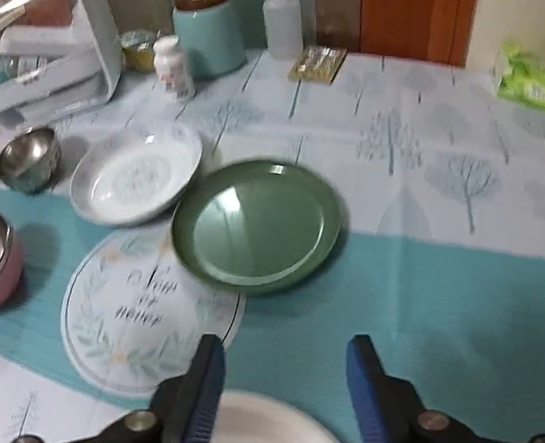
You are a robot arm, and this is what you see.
The picture puts pixel (x=224, y=284) at a depth of 0.375 m.
Pixel (x=378, y=73) lies at a distance from pixel (x=224, y=284) of about 0.434 m.
Judging by eye, pixel (x=378, y=73) is 0.598 m from the camera.
